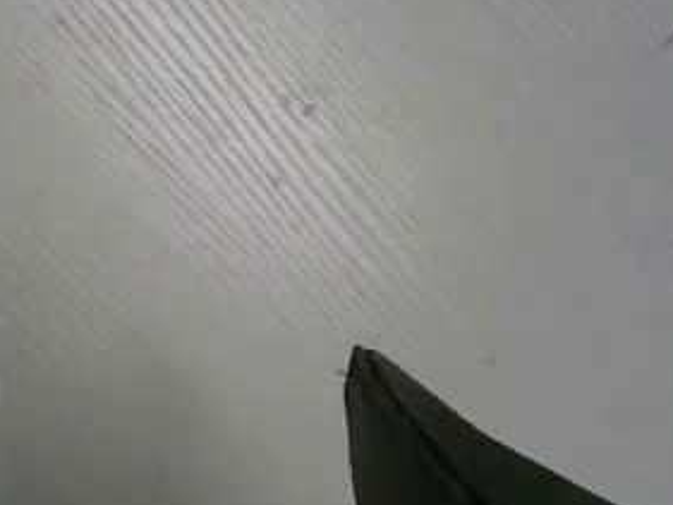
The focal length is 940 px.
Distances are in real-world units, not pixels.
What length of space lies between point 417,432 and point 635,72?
21.6 centimetres

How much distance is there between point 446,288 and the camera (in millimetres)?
283

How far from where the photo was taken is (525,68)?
29.0cm

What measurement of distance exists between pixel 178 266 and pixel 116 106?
1.95 inches

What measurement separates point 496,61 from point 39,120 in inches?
5.34

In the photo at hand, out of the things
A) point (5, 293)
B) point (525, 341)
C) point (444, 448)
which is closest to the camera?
point (444, 448)

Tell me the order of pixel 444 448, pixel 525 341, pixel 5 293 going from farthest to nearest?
pixel 525 341, pixel 5 293, pixel 444 448

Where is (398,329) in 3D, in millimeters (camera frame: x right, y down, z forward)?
(17, 23, 280)

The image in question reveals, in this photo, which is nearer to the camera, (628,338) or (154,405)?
(154,405)

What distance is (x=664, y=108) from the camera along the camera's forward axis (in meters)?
0.298

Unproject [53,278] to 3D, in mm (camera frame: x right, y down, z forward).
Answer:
(-81, 7, 260)

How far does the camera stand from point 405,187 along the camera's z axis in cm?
28.1

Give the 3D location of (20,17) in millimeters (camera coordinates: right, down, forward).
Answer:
(-90, -67, 260)

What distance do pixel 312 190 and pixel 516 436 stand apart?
0.095 m

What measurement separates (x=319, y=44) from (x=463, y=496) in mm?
204

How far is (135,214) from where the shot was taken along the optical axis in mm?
265

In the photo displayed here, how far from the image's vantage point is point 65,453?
260 mm

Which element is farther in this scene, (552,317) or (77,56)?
(552,317)

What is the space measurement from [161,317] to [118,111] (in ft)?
0.199

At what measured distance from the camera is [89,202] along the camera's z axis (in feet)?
0.862

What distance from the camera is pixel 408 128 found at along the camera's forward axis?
0.925ft

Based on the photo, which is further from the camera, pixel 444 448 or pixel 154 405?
pixel 154 405

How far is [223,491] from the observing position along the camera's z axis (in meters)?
0.269
